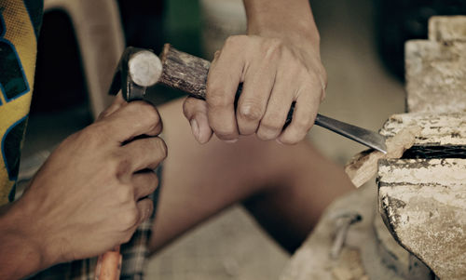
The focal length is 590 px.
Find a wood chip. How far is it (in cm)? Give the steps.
Location: (372, 157)
Edges: (349, 177), (420, 127)
Span in the image = sqrt((420 - 349)**2 + (177 - 127)**2) = 87 px
Actual span ~ 7.5 cm
Distance from the camera = focal length * actual span / span in the image = 590 * 7.5 / 87 = 50.9 cm
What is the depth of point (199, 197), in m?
0.727
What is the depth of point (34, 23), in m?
0.562
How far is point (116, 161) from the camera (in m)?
0.502
